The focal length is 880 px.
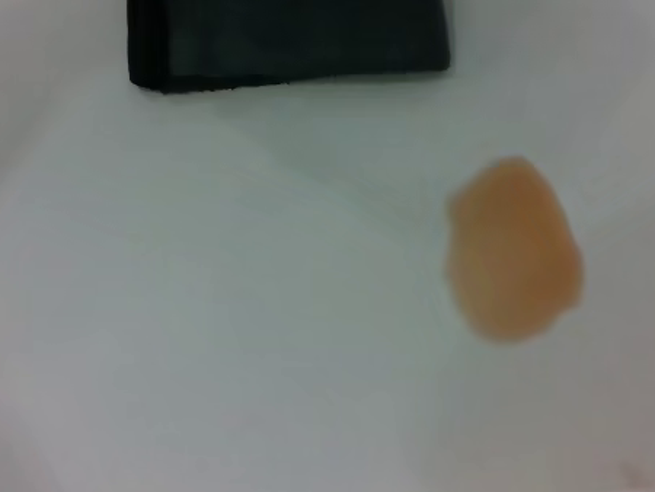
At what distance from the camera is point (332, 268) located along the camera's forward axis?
256 mm

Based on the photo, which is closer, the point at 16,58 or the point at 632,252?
the point at 632,252

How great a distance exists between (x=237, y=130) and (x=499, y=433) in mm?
122

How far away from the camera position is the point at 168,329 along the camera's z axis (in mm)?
254

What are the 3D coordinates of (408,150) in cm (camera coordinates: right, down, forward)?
(2.5, -2.9, 26.9)

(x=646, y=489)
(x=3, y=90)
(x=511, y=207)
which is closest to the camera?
(x=646, y=489)

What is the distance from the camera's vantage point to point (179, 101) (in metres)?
0.28

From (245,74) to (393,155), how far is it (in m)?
0.05

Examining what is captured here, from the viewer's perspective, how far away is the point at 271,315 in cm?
25.2

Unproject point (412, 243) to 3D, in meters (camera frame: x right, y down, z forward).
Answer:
(0.025, -0.001, 0.256)

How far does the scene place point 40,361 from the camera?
0.836 ft

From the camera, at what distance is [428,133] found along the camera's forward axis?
0.887 feet

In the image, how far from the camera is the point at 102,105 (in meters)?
0.29

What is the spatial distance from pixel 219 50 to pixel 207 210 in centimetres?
5.3

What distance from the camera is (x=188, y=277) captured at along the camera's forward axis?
10.24 inches

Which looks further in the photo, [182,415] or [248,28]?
[248,28]

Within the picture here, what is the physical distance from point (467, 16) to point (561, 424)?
0.13m
